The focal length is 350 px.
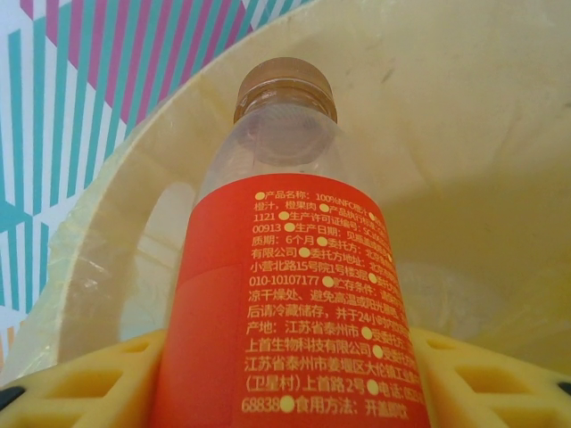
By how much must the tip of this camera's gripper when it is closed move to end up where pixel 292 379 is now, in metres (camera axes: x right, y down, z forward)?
(0.000, -0.008, -0.035)

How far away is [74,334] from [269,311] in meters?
0.088

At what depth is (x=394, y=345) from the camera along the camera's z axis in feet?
0.227

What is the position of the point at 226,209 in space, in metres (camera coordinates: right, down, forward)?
(-0.013, -0.001, 0.083)

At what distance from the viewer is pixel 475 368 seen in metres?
0.069

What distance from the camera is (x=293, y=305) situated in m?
0.065

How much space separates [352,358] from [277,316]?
0.049 feet

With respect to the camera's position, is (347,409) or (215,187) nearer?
(347,409)

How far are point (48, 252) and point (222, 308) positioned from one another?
0.238 meters

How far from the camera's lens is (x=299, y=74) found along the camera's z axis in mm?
125

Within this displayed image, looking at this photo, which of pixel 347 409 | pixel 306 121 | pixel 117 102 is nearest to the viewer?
pixel 347 409

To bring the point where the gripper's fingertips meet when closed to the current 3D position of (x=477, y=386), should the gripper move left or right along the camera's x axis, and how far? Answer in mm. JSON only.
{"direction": "right", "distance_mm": 38}

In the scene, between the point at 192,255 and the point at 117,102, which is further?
the point at 117,102

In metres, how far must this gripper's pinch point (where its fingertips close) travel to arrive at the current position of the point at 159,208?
0.094

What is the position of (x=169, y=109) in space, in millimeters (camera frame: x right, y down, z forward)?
(-45, -43, 141)

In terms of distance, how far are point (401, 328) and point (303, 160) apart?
0.046 metres

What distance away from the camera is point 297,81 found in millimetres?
123

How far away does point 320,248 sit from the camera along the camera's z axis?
7.3 centimetres

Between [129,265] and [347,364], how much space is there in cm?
11.4

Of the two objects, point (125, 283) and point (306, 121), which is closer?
point (306, 121)

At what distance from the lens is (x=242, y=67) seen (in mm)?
150

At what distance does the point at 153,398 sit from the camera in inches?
2.82

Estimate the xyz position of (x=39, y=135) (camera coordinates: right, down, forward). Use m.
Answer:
(-0.129, -0.042, 0.185)

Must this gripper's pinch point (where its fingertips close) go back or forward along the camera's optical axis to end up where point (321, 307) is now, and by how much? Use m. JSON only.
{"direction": "back", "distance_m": 0.027}

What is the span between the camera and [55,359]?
0.110 m

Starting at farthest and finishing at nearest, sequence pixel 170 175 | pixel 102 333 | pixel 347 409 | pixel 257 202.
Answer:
pixel 170 175 > pixel 102 333 > pixel 257 202 > pixel 347 409
